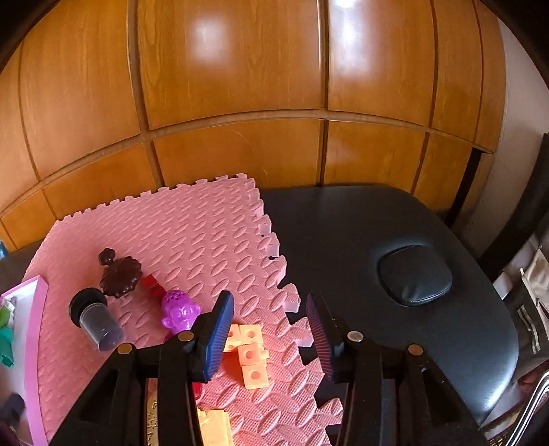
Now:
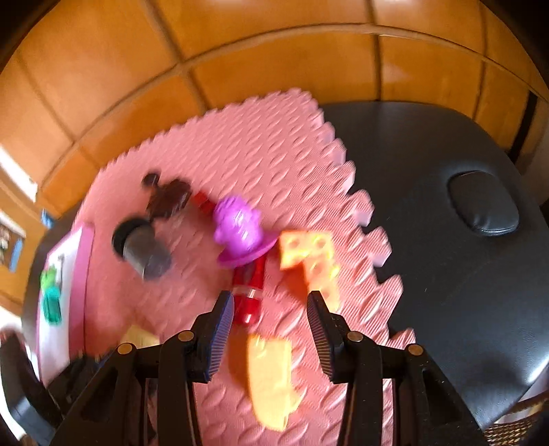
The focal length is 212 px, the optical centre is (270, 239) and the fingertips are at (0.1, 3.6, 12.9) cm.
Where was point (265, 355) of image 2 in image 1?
[208, 422]
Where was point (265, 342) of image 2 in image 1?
[206, 412]
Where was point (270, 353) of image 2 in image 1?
[212, 420]
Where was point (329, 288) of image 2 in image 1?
[260, 370]
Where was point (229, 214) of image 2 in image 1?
[176, 305]
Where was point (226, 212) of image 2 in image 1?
[173, 303]
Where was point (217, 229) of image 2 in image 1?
[165, 317]
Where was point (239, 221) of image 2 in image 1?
[184, 313]
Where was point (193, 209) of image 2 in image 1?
[143, 290]
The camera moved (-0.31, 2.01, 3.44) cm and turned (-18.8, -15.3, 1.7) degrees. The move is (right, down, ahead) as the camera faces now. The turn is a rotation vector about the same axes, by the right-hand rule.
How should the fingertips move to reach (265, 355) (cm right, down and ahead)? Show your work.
Match in image 1: (208, 422)
Lens distortion: too large to triangulate
Estimated depth ≈ 12.4 cm
Right of the camera ≈ -0.3 cm
Down from the camera ≈ 7.6 cm
From the fingertips = (right, down, depth) - fingertips = (-0.3, 7.6, 12.4) - (0.1, 3.6, 12.9) = (-0.4, 4.0, -0.5) cm
Between the fingers? no
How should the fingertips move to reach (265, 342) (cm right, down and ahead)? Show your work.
Match in image 1: (206, 412)
Lens distortion: too large to triangulate
Estimated depth ≈ 12.9 cm
Right of the camera ≈ -0.3 cm
Down from the camera ≈ 6.9 cm
From the fingertips = (right, down, depth) - fingertips = (-0.3, 6.9, 12.9) - (0.1, 3.6, 12.9) = (-0.4, 3.3, 0.0) cm
Between the fingers? no
